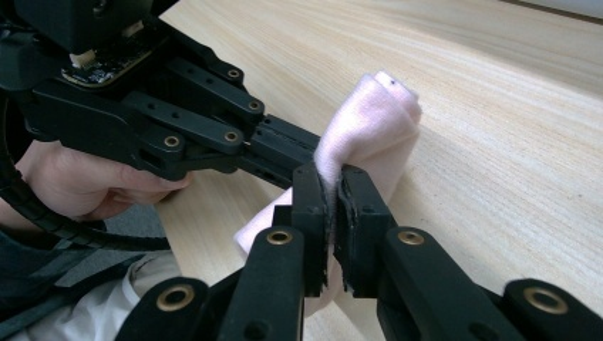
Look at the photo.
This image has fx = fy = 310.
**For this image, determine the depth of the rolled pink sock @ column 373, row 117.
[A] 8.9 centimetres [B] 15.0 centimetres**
[A] 8.9 centimetres

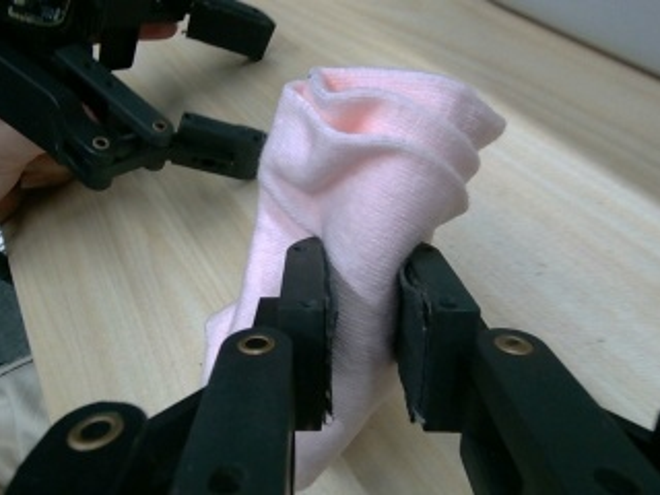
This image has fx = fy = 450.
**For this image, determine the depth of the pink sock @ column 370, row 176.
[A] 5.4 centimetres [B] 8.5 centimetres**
[B] 8.5 centimetres

